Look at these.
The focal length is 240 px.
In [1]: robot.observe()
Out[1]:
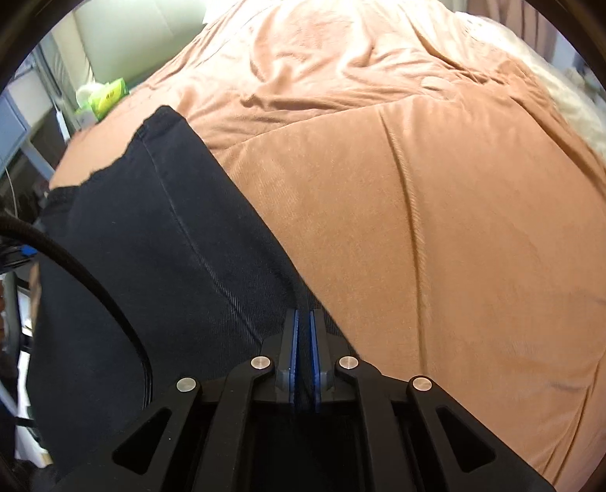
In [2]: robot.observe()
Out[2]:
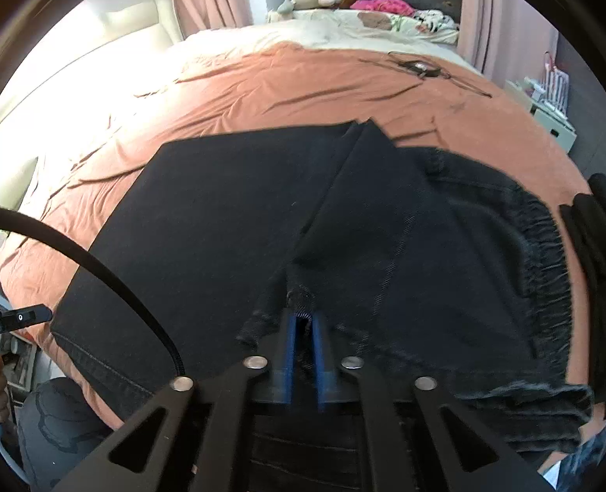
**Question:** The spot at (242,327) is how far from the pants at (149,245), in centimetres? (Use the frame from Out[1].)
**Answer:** Roughly 9 cm.

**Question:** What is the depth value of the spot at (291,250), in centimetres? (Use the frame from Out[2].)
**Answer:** I'd estimate 17 cm.

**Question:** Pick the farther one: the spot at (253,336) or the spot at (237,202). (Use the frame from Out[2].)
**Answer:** I'd go with the spot at (237,202).

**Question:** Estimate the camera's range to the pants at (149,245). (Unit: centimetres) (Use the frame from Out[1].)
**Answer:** It's about 15 cm away.

